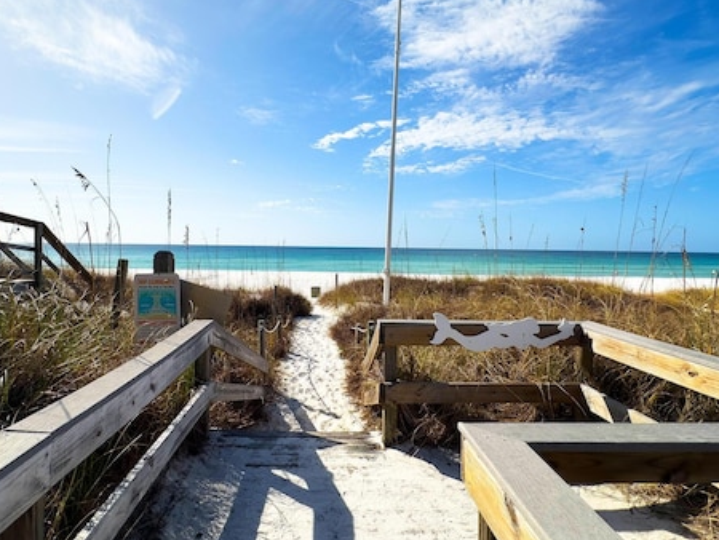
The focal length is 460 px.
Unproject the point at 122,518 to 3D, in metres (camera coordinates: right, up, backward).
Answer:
(-0.80, -0.83, -1.52)

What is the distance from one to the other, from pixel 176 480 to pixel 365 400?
1408 millimetres

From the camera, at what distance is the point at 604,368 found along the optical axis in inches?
137

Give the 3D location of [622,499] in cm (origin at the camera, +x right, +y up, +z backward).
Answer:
(136, -119, -258)

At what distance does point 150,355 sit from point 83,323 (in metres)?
0.75

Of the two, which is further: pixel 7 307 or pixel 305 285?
pixel 305 285

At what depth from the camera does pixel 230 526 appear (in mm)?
2157

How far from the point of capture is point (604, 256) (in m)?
43.8

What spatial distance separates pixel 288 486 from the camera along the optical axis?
255 cm

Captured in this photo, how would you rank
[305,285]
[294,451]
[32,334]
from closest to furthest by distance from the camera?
[32,334]
[294,451]
[305,285]

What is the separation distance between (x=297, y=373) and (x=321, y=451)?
224 cm

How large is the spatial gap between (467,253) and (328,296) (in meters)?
41.2

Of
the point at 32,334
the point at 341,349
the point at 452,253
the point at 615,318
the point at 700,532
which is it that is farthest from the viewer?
the point at 452,253

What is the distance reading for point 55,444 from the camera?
3.48ft

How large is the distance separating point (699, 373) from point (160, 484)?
2.58 meters

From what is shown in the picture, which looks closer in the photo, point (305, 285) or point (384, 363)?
point (384, 363)

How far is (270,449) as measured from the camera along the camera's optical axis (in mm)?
2987

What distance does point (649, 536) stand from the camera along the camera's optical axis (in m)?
2.26

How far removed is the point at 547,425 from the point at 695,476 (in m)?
0.35

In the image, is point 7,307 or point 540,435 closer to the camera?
point 540,435

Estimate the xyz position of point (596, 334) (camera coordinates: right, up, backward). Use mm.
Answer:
(1496, -409, -3087)

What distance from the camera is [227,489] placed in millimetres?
2459

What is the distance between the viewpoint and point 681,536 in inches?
89.6
